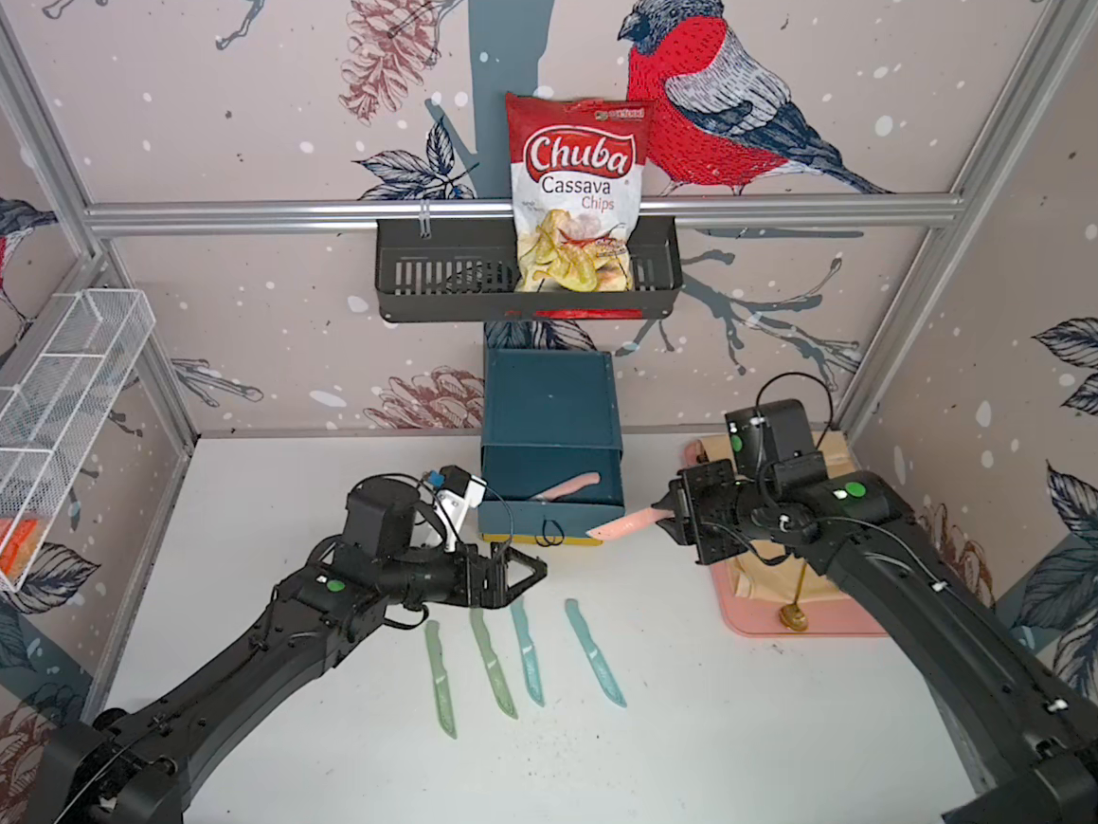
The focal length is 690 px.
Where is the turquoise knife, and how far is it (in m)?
(577, 617), 0.991 m
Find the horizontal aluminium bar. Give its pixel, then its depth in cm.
(97, 206), 94.4 cm
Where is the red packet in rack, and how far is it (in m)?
(6, 542), 0.649 m
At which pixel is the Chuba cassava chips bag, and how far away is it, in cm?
(578, 166), 83.5 cm
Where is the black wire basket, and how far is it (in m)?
(433, 268), 0.958 m
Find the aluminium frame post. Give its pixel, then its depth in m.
(59, 164), 0.876 m
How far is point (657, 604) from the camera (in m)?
1.01
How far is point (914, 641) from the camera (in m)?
0.49
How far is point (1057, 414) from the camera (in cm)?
81.0
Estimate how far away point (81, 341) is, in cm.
91.2
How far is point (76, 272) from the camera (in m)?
0.95
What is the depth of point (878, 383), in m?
1.17
